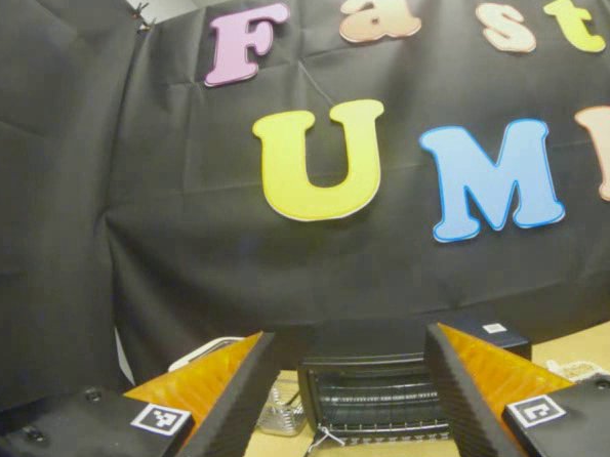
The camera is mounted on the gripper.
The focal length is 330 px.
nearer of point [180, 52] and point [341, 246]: point [341, 246]
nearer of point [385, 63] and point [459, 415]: point [459, 415]
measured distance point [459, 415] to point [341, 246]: 0.693 m
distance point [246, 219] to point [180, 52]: 0.803 m
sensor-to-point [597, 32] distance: 0.624 m
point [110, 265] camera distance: 0.869 m
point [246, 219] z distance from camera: 0.821 m
